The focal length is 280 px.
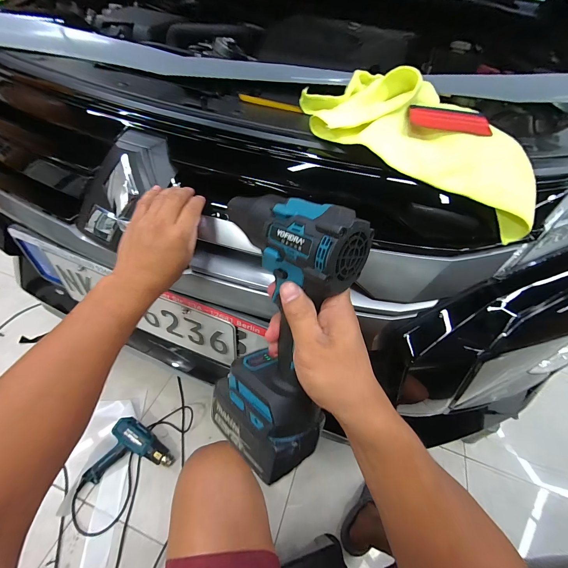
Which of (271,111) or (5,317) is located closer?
(271,111)

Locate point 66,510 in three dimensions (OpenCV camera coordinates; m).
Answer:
(-0.661, 0.690, 0.848)

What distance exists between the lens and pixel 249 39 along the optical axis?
725mm

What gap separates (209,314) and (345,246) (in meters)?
0.287

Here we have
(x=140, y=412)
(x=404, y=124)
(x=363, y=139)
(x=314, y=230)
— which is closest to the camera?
(x=314, y=230)

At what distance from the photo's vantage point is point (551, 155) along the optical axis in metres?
0.383

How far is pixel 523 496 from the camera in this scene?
93.4 cm

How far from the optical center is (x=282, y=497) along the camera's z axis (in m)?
0.919

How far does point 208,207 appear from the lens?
37.6 cm

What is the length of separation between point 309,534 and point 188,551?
66.5 cm

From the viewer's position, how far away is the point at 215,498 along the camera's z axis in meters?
0.430

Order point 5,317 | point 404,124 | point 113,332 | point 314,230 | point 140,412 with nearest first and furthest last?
point 314,230 → point 113,332 → point 404,124 → point 140,412 → point 5,317

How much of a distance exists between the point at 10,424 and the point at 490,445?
137.5 cm

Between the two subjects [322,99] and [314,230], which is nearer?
[314,230]

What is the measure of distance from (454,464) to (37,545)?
4.406ft

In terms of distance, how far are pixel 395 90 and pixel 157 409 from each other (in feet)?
3.900

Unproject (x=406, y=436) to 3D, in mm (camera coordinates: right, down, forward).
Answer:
(97, 120, 220)

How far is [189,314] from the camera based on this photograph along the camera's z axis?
0.454 meters

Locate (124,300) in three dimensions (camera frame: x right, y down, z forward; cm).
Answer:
(-16.9, 1.8, 29.5)

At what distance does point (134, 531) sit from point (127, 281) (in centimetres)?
97.2

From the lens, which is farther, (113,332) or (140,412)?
(140,412)

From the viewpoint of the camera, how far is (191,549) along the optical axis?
39.5 centimetres

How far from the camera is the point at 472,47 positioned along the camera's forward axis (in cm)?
88.8
